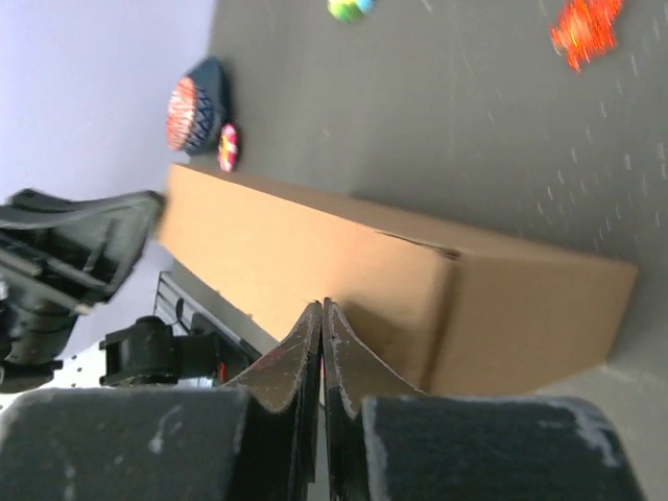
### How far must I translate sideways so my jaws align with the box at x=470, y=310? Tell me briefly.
Estimate: 4.5 cm right.

